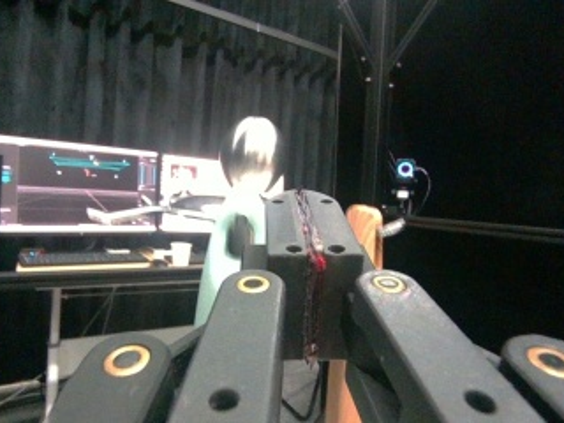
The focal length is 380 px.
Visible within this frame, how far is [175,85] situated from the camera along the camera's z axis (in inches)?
79.12

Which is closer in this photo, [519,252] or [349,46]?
[519,252]

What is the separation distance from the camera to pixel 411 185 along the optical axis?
151.9 cm

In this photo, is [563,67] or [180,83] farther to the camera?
[180,83]

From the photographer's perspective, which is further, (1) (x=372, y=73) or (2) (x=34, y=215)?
(1) (x=372, y=73)

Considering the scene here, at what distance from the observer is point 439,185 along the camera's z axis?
1420mm

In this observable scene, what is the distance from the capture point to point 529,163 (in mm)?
1168

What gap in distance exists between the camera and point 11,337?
1.732 meters

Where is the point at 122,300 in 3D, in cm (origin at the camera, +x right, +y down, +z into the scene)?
(-78.9, 44.0, 185.0)

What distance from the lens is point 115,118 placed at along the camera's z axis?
186.3cm

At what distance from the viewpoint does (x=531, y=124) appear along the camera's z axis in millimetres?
1167

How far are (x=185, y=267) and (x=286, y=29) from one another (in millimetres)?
1846

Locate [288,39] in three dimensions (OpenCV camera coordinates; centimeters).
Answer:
(3.5, -106.3, 236.8)

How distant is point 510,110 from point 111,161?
1430mm

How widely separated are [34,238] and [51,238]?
61 millimetres

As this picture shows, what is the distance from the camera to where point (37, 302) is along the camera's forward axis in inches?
70.32

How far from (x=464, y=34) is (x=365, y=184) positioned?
62.2 cm
